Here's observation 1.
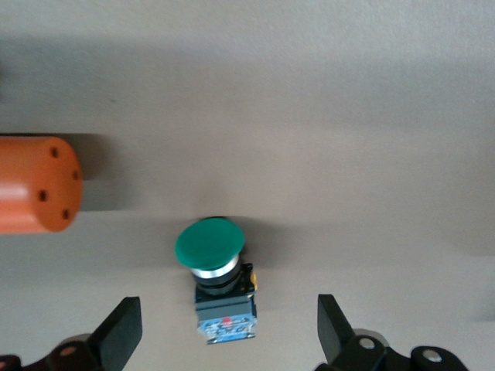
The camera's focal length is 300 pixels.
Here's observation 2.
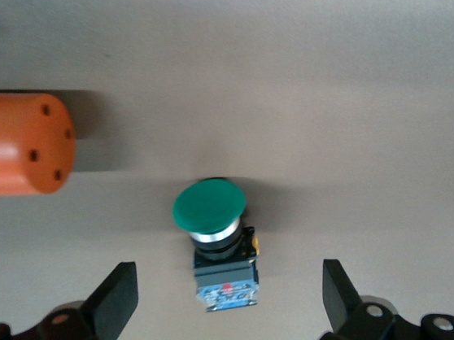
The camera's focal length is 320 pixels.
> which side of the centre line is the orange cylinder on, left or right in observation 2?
left
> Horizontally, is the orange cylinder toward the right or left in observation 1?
left
